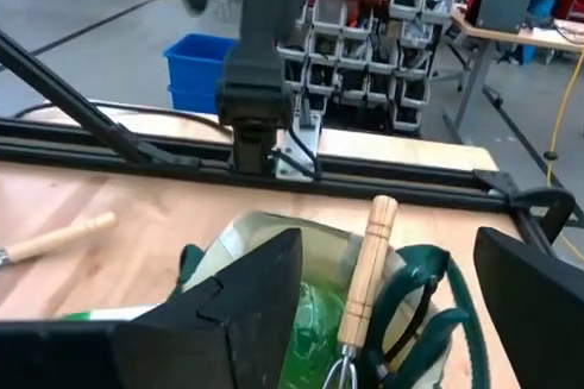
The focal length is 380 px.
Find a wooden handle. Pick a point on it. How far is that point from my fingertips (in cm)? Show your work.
Where the fingertips would meet: at (385, 242), depth: about 10.9 cm
Wooden handle: at (369, 265), depth: about 23.7 cm
Forward = object depth - fingertip depth = 23.7 - 10.9 = 12.8 cm
Right of the fingertips: about 0.2 cm
Down from the fingertips: about 3.6 cm
Straight-line distance = sqrt(forward^2 + right^2 + down^2) = sqrt(12.8^2 + 0.2^2 + 3.6^2) = 13.3 cm
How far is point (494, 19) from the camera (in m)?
1.883
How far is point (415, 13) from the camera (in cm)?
187.6
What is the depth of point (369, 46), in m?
2.000
